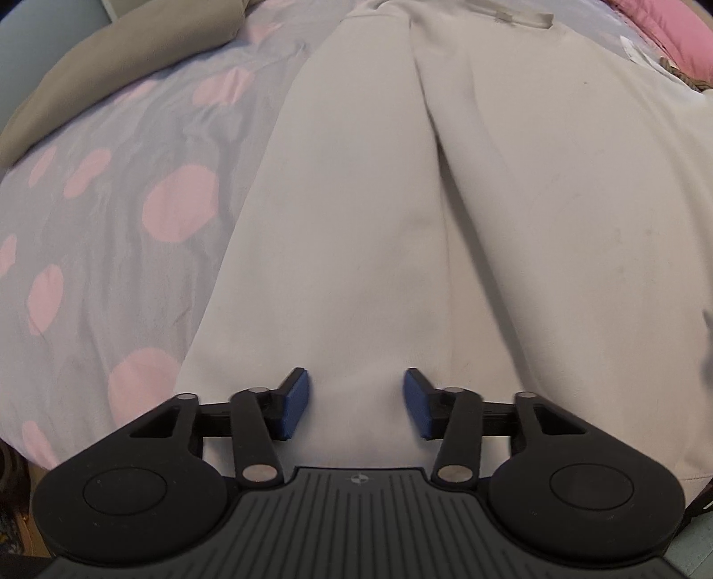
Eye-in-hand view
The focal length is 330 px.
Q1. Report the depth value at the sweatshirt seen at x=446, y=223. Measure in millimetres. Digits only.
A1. 195

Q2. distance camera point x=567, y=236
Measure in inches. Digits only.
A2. 7.7

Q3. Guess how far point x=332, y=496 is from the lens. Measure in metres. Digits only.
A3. 0.055

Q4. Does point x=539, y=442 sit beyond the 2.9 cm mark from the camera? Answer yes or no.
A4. yes

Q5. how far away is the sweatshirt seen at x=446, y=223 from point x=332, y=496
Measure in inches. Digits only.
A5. 6.8

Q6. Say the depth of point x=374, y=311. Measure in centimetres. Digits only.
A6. 17.2

